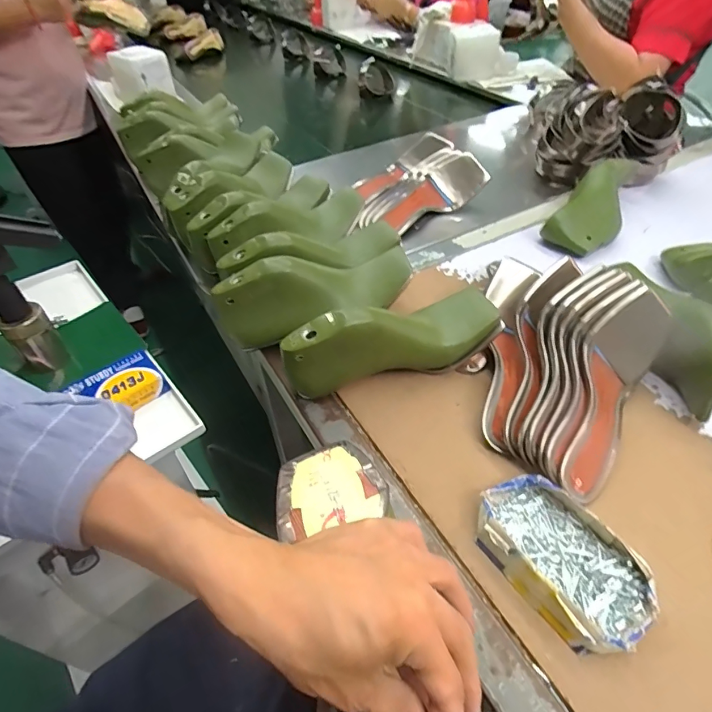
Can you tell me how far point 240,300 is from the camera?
0.480 m

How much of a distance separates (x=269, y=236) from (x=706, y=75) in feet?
8.558

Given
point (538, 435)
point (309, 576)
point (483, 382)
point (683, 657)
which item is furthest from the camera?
point (483, 382)

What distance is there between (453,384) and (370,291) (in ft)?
0.485

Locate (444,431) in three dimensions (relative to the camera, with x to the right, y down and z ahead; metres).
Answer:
(0.090, 0.077, 0.450)

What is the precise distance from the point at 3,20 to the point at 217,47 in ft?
2.517

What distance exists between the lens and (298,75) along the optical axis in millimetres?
1628

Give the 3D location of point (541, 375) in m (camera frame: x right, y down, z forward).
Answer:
(0.184, 0.019, 0.441)

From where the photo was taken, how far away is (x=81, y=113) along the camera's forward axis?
49.77 inches

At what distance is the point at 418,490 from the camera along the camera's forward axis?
1.317 feet

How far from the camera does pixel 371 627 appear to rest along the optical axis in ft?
0.671

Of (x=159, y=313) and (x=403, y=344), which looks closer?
(x=403, y=344)

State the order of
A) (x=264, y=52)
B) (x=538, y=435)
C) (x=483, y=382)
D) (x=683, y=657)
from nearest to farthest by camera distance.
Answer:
(x=683, y=657), (x=538, y=435), (x=483, y=382), (x=264, y=52)

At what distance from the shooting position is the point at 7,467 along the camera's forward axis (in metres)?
0.223

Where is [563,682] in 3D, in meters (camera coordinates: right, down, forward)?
(0.141, 0.222, 0.301)

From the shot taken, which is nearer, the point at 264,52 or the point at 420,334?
the point at 420,334

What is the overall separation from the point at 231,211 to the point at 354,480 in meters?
0.420

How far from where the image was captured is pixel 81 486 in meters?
0.228

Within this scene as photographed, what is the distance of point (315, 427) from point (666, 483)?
0.328 m

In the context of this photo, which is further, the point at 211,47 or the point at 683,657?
the point at 211,47

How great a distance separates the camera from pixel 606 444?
415 millimetres

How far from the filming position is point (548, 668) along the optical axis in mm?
307

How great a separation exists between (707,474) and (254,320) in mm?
469
